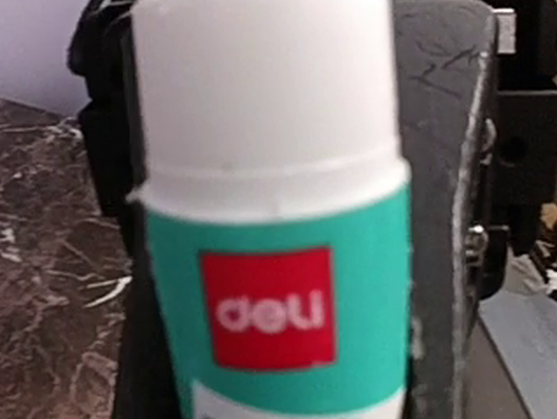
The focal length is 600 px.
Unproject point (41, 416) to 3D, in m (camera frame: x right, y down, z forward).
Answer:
(-0.146, 0.126, 0.335)

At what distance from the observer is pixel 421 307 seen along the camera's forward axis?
0.063 metres

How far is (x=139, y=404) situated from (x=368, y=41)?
0.042 metres

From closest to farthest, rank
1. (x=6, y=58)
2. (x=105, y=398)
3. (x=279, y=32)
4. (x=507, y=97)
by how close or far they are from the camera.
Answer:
1. (x=279, y=32)
2. (x=507, y=97)
3. (x=105, y=398)
4. (x=6, y=58)

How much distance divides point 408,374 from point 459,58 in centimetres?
4.9

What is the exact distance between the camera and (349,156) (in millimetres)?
47

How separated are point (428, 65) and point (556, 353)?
0.622 metres

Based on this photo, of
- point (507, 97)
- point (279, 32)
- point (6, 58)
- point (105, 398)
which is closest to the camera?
point (279, 32)

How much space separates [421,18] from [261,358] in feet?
0.217

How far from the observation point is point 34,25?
0.689 meters

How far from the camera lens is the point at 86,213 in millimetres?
532

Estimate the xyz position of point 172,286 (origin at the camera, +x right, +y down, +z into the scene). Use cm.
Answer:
(-0.9, 0.7, 5.2)

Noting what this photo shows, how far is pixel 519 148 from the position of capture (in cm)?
11.7

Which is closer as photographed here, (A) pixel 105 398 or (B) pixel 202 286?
(B) pixel 202 286

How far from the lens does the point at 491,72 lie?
0.280 feet

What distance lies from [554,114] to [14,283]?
1.331 ft

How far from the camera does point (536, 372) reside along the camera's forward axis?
561mm

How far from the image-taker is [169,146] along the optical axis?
4.8cm

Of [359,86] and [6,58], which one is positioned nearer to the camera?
[359,86]

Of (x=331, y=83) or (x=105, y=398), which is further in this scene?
(x=105, y=398)

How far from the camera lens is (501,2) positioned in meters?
0.113

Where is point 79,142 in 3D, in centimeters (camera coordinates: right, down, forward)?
(-21.9, -7.3, 63.7)
